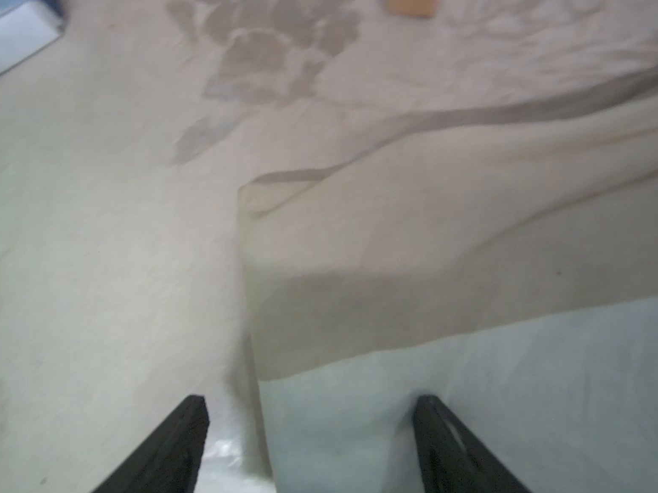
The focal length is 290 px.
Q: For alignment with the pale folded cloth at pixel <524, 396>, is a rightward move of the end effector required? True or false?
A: true
